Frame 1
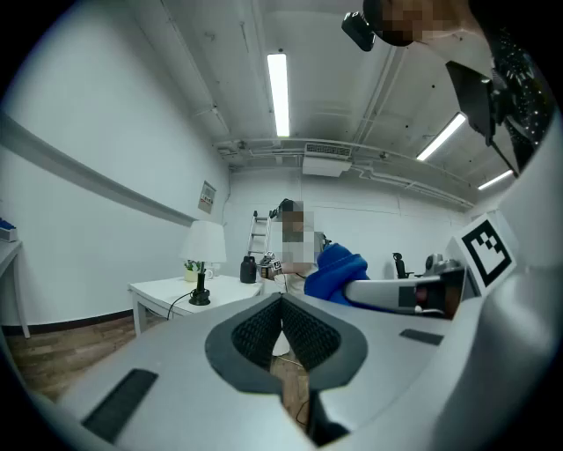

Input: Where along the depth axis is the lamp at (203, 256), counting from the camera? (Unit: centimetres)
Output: Roughly 47 cm.
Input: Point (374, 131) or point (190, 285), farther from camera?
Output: Point (374, 131).
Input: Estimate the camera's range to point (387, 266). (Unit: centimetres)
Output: Roughly 245 cm.
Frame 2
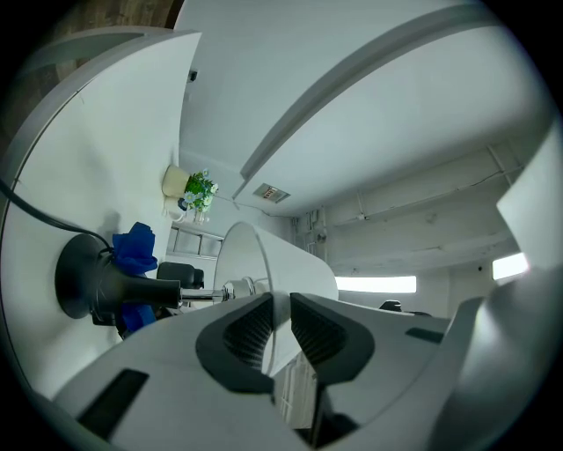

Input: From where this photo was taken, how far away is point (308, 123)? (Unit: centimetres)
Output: Roughly 109 cm.
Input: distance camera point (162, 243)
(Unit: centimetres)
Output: Roughly 50 cm.
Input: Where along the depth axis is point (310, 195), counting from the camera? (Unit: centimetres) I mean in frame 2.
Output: Roughly 227 cm.
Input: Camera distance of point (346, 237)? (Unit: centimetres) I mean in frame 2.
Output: Roughly 237 cm.
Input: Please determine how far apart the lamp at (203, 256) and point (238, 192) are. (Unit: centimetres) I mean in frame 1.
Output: Roughly 281 cm.
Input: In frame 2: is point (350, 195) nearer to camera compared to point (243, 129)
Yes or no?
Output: No.
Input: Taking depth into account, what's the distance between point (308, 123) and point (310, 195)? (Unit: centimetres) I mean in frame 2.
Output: Roughly 129 cm.
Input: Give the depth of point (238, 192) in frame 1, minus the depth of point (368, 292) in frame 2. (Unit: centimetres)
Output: 157 cm.
